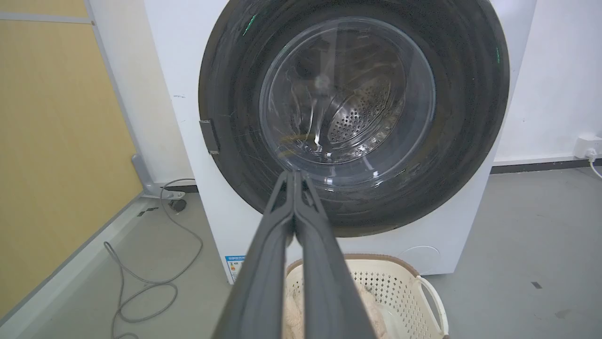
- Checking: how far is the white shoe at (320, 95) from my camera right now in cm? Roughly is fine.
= not in view
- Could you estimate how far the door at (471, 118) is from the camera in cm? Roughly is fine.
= 37
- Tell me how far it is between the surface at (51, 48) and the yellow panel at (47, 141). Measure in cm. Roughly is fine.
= 29
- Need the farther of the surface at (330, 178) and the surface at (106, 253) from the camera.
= surface at (106, 253)
